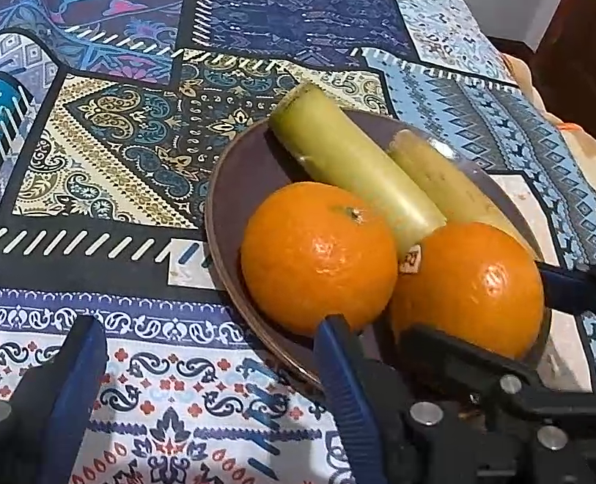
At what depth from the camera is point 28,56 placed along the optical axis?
0.21 meters

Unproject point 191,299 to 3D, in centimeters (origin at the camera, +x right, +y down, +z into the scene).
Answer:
(-4.3, 2.4, 17.9)

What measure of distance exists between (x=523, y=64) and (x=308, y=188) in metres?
0.43

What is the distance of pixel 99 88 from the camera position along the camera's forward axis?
0.25m

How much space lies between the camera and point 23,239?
17.4 centimetres

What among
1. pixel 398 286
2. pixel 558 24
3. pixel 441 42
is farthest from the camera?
pixel 558 24

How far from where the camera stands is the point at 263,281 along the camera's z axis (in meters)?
0.16

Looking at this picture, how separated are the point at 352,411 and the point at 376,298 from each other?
0.08m

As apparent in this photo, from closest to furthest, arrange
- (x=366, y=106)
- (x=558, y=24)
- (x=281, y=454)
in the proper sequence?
1. (x=281, y=454)
2. (x=366, y=106)
3. (x=558, y=24)

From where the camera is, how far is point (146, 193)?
21.0 centimetres

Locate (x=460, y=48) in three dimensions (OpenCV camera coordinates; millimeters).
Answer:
(176, -193, 417)

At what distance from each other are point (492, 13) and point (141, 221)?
2054 millimetres

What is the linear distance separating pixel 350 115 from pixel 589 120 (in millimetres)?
2011

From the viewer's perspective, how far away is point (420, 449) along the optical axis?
75 mm

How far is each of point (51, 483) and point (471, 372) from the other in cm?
12.2

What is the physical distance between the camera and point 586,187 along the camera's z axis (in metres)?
0.33

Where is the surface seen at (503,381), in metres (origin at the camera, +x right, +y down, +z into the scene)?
(0.063, 0.042, 0.122)

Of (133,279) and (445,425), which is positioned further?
(133,279)

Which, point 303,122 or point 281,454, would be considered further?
point 303,122

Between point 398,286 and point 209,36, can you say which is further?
point 209,36

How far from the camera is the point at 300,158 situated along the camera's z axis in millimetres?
228

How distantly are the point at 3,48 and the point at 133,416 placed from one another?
215mm

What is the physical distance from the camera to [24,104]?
0.669 ft
